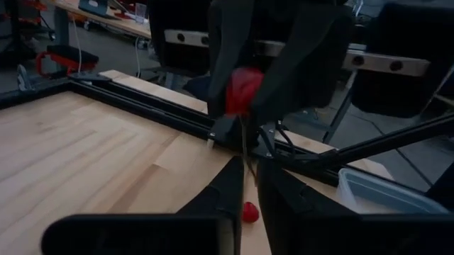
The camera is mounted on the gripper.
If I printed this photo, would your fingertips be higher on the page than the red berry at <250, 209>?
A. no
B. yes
B
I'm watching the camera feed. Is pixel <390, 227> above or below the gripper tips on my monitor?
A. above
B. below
B
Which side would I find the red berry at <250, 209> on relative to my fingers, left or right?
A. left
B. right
B
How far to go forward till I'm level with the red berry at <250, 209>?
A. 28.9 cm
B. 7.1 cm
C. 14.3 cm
C
